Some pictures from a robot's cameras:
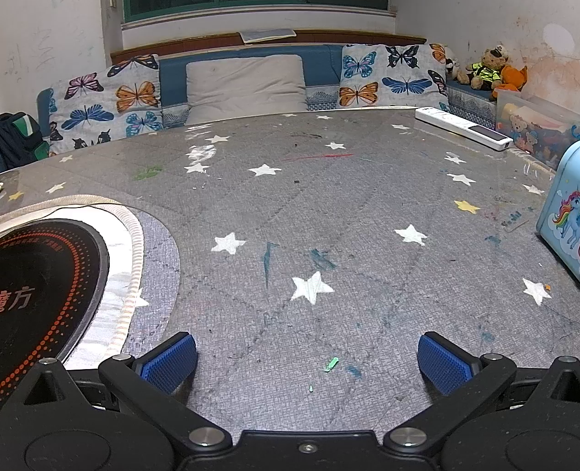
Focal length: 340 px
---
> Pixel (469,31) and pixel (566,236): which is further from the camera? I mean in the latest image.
pixel (469,31)
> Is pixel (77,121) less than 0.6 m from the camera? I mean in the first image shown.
no
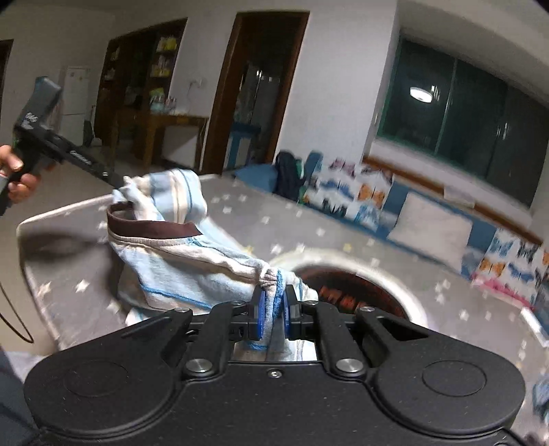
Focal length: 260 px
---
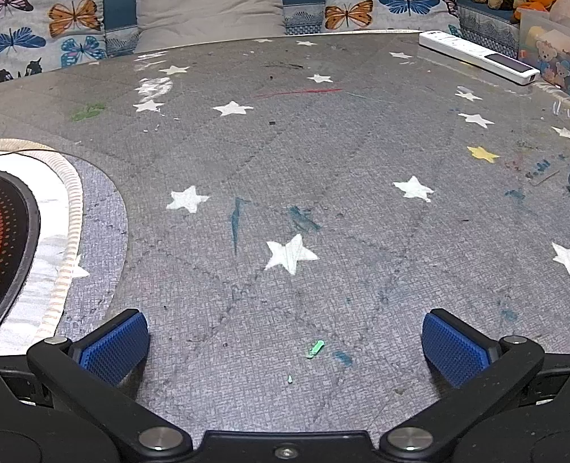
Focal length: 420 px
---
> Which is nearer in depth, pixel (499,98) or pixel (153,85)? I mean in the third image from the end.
pixel (499,98)
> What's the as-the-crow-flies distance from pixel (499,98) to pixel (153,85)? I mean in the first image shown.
about 1.60 m
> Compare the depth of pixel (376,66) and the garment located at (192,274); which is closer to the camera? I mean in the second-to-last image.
the garment located at (192,274)
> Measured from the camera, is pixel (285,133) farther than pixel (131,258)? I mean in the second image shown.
yes
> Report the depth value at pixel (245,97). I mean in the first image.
about 1.55 m
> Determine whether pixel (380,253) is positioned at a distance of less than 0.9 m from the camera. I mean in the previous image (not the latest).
yes
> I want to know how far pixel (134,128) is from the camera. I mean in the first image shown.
about 1.47 m
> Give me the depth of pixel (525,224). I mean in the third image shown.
about 0.21 m
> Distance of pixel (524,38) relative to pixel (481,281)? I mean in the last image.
about 1.52 m
